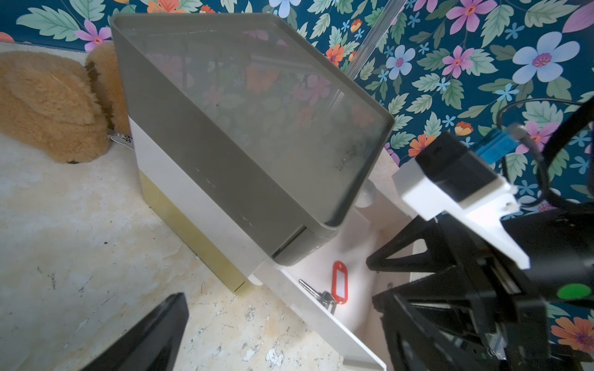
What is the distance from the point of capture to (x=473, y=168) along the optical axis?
11.3 cm

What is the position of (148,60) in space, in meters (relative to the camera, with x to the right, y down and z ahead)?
(-0.088, -0.075, 0.131)

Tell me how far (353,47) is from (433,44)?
238 millimetres

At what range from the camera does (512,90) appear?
48.3cm

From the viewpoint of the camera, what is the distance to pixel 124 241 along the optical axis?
0.259 meters

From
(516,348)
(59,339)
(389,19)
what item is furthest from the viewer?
(389,19)

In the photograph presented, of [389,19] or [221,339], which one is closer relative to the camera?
[221,339]

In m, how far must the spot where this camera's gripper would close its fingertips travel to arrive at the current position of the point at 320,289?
0.170

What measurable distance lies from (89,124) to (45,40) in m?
0.311

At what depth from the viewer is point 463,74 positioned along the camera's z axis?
54.6 cm

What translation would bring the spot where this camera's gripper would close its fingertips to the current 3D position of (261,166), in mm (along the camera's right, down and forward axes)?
(-15, -62, 25)

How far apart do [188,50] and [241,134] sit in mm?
84

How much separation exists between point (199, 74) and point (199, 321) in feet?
0.827

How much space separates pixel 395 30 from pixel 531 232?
0.743 metres

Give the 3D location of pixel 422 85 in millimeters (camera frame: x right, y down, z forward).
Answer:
(408, -289, 624)

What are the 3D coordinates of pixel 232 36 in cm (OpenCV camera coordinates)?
(-5.3, -13.7, 19.9)

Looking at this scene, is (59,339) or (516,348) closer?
(516,348)

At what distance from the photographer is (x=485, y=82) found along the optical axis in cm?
51.6

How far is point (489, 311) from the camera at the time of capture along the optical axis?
129 millimetres

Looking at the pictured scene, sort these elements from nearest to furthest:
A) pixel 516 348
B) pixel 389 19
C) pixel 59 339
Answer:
pixel 516 348 → pixel 59 339 → pixel 389 19

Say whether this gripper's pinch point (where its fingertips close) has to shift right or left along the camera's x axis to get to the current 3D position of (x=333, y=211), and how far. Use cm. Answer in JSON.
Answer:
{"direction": "right", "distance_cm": 3.0}

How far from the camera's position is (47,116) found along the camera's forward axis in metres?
0.218

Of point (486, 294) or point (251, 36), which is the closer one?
point (486, 294)

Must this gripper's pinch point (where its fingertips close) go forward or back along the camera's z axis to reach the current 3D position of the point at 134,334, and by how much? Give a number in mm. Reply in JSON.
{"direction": "back", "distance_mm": 27}

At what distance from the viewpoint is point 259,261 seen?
185 mm

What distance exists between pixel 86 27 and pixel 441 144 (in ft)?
1.962

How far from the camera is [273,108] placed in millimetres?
169
